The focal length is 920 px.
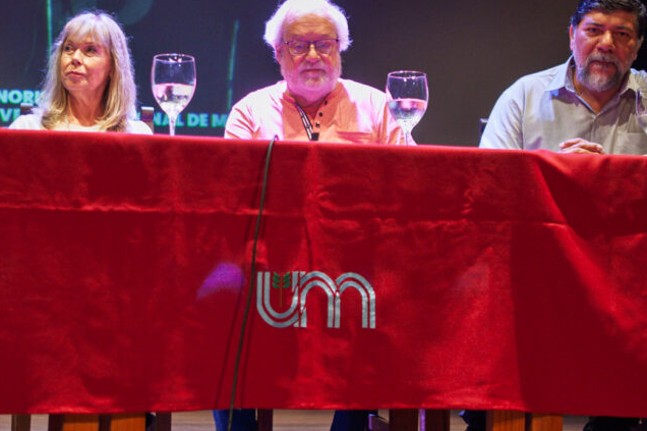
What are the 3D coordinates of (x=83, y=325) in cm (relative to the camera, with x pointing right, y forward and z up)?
(-42, 158, -19)

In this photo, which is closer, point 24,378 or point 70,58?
point 24,378

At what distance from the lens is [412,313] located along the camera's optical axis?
1.72 metres

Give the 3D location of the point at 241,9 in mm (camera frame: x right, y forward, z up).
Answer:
(-413, 4584, 1041)

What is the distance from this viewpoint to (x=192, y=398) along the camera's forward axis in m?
1.61

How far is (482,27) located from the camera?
5040mm

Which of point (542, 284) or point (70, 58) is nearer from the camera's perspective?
point (542, 284)

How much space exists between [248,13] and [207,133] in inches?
25.5

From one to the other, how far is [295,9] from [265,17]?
2.17m

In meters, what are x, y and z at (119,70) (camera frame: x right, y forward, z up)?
(-0.56, 2.49, 0.40)

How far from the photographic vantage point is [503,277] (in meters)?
1.76

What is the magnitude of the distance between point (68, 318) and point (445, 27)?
3772mm

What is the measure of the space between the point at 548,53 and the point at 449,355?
3735 millimetres

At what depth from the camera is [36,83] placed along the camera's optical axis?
4329 millimetres

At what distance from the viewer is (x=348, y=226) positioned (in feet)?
5.55

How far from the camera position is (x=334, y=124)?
2.64m

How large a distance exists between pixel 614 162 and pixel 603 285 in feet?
0.77

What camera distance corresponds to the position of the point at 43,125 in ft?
7.92

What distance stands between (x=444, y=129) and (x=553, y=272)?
3.25m

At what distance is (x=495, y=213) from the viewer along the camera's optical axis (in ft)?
5.76
